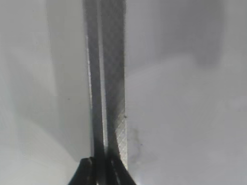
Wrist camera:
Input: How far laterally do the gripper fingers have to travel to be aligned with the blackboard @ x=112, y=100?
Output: 0.2 inches to the right
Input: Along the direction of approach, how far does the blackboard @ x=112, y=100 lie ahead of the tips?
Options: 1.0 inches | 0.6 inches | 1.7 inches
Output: 0.6 inches
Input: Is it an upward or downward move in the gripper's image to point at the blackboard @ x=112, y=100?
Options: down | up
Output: up
